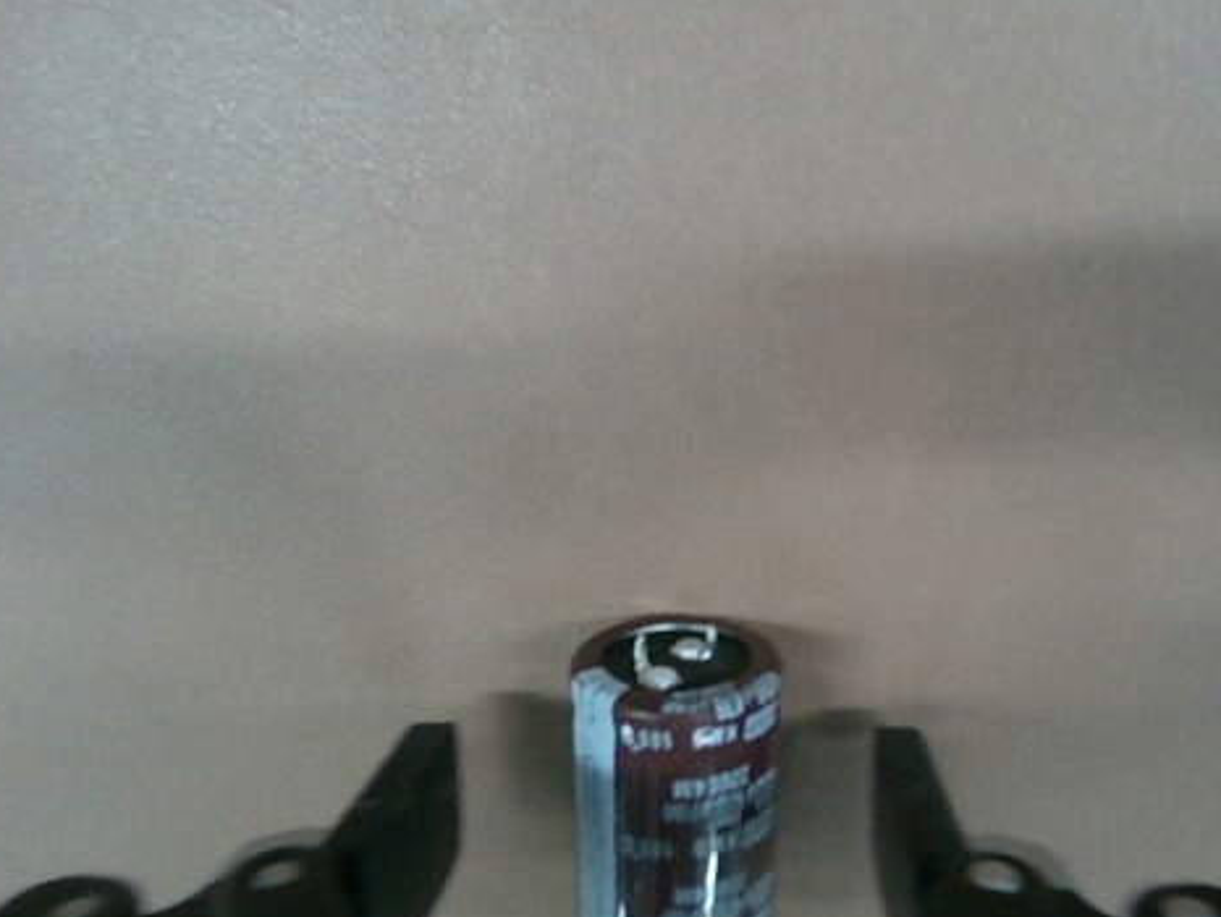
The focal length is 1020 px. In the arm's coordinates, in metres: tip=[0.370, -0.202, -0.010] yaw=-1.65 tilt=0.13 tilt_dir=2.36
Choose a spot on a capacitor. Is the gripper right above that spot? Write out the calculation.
Capacitor: at (674, 692)
Spot straight below the gripper: (662, 806)
Gap right in the image ≈ 0.006 m
Gap up in the image ≈ 0.031 m
Image right, in the arm's axes = (cos(yaw), sin(yaw)) = (cos(-1.65), sin(-1.65)) = (-0.079, -0.997)
Image up, in the arm's axes = (-sin(yaw), cos(yaw)) = (0.997, -0.079)
Move = gap right * image right + gap up * image up = 0.006 * (-0.079, -0.997) + 0.031 * (0.997, -0.079) = (0.030, -0.008) m
Goal = tip + move = (0.370, -0.202) + (0.030, -0.008) = (0.400, -0.210) m
Length of the move = sqrt(0.030^2 + (-0.008)^2) = 0.031 m
Lined up (within 0.02 m)? 0.031 >= 0.02, so no
